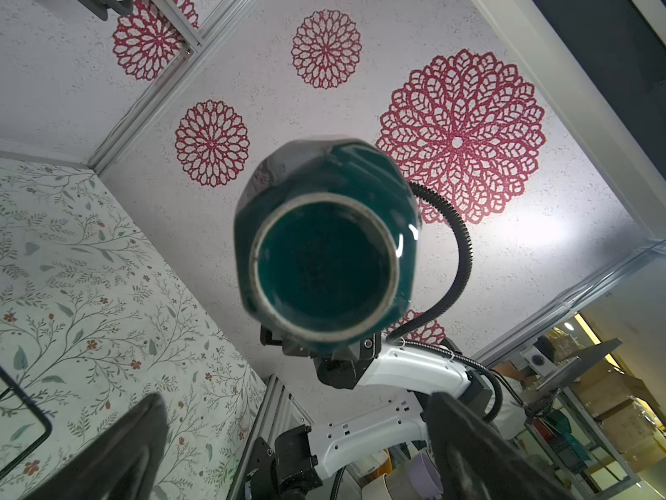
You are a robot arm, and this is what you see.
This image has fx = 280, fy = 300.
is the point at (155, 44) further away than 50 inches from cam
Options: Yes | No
No
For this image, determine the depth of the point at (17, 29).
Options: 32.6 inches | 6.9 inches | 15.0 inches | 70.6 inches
15.0 inches
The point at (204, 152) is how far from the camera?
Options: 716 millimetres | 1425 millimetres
716 millimetres
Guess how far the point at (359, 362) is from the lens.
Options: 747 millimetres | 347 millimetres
347 millimetres
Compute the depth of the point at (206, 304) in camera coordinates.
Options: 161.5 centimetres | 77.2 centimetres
77.2 centimetres
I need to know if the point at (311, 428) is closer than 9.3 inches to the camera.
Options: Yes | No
No
